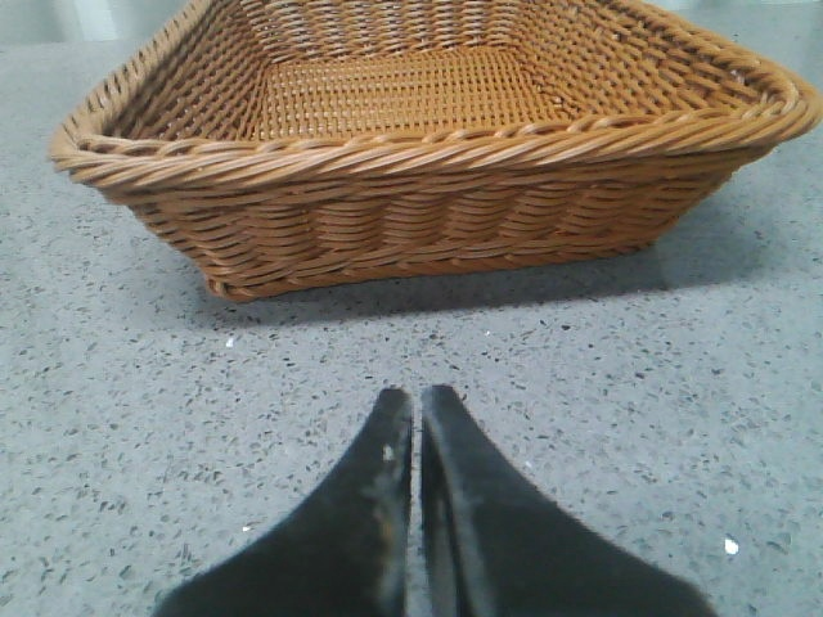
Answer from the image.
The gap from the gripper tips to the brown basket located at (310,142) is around 10 centimetres.
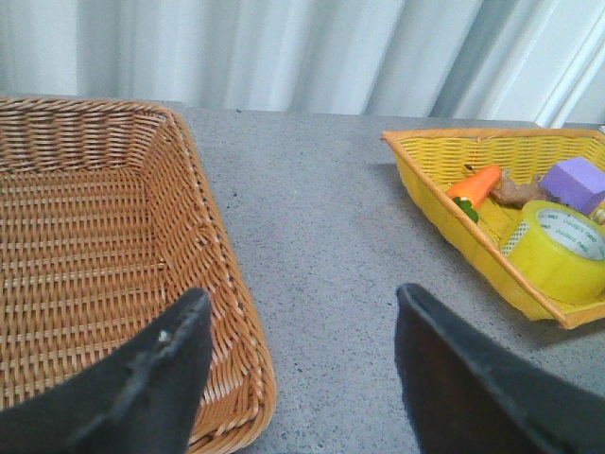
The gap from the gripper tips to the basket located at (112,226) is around 32 centimetres.
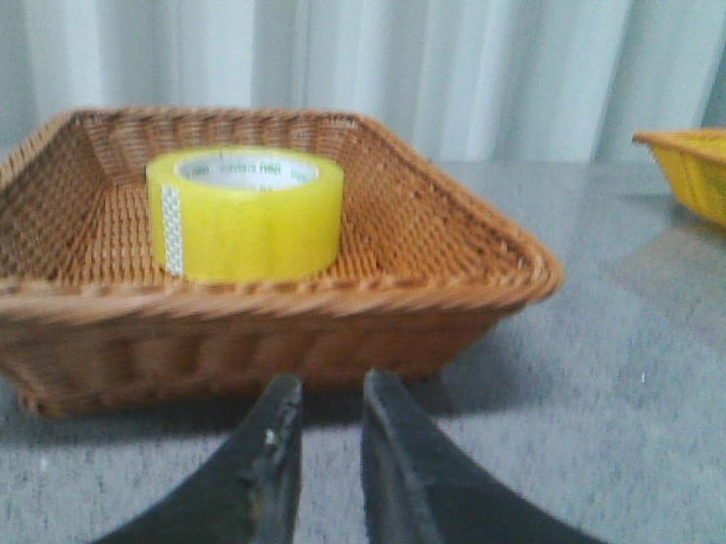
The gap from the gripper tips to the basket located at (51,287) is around 12 centimetres.
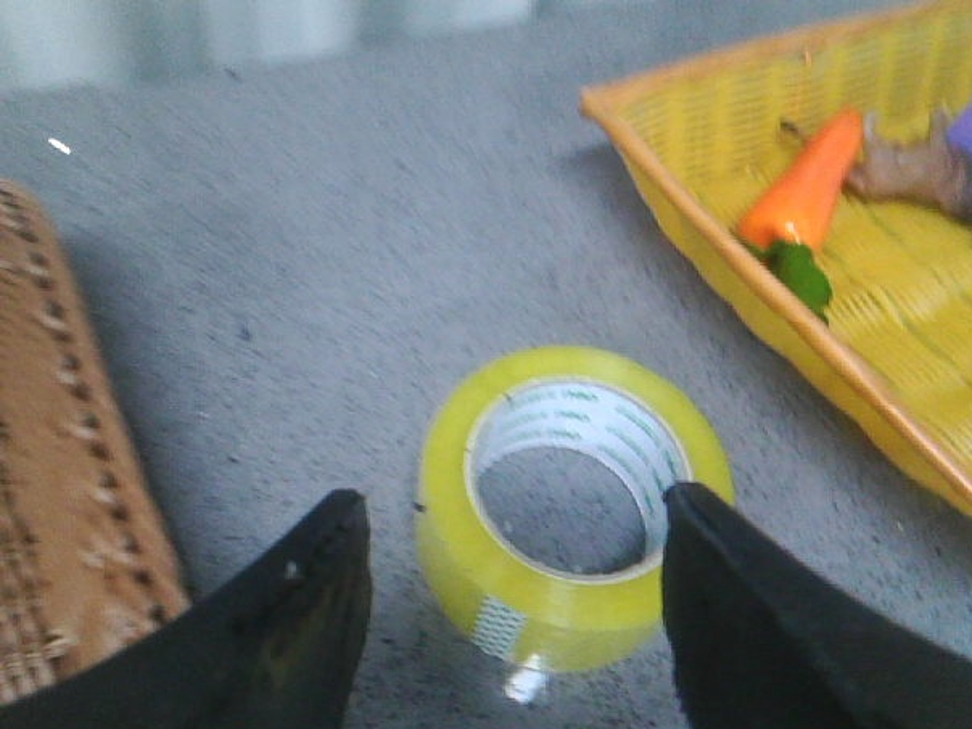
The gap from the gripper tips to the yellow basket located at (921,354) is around 34 centimetres.
